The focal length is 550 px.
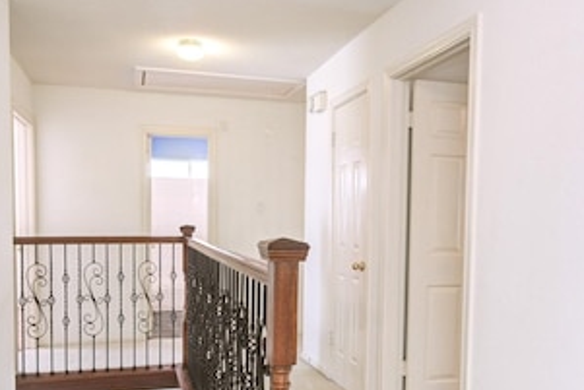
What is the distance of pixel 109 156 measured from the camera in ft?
17.9

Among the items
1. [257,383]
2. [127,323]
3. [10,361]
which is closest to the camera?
[257,383]

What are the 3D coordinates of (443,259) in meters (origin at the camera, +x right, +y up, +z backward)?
(0.91, -0.39, -3.27)

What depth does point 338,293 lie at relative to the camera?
386 centimetres

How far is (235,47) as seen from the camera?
162 inches

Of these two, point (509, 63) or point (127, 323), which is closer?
point (509, 63)

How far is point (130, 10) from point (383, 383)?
2.68 metres

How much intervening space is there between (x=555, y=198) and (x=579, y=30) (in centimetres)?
56

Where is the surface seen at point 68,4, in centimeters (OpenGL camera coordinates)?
(-131, 110, -339)

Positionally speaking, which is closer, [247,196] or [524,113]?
[524,113]

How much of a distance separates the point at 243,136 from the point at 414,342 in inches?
127

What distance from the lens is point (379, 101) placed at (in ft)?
11.1

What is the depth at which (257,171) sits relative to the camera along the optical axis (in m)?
5.80

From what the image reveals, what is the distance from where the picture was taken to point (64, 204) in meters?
5.31

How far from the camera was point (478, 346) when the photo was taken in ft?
7.62

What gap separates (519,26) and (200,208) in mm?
4031

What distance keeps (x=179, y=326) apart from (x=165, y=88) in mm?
2420

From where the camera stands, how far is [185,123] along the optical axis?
5650mm

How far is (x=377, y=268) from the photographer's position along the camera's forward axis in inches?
128

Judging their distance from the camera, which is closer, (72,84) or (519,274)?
(519,274)

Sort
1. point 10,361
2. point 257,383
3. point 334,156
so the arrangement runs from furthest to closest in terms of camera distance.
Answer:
point 334,156 → point 10,361 → point 257,383

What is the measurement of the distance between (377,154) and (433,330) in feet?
3.66

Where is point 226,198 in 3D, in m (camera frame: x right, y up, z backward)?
(-0.68, -0.06, -5.70)
